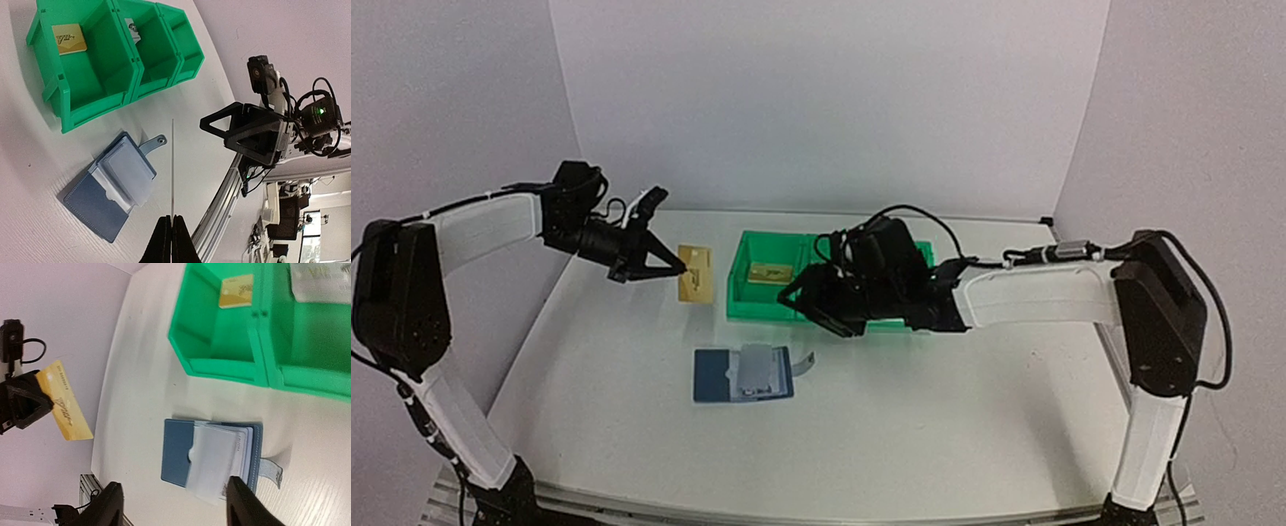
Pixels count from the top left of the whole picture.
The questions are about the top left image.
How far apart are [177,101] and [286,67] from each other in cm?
52.4

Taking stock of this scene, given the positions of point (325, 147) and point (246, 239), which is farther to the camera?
point (246, 239)

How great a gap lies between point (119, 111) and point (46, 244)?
243mm

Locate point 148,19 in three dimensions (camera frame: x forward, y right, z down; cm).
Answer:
(33.8, -4.5, -22.2)

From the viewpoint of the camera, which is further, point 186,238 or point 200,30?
point 200,30

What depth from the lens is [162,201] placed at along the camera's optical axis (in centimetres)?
35.5

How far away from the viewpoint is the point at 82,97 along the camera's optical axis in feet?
0.87

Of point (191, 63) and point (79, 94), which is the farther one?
point (191, 63)

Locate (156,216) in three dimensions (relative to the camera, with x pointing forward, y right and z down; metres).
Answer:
(0.335, -0.026, 0.172)

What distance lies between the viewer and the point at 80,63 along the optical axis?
0.27 m

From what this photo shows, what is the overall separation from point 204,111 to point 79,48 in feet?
1.27

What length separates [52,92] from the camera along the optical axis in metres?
0.19

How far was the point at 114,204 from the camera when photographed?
26.6 cm

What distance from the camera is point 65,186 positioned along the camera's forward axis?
0.726ft

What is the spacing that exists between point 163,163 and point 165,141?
5.8 cm

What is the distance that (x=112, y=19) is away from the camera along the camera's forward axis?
237 mm

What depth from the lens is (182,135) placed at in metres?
0.44

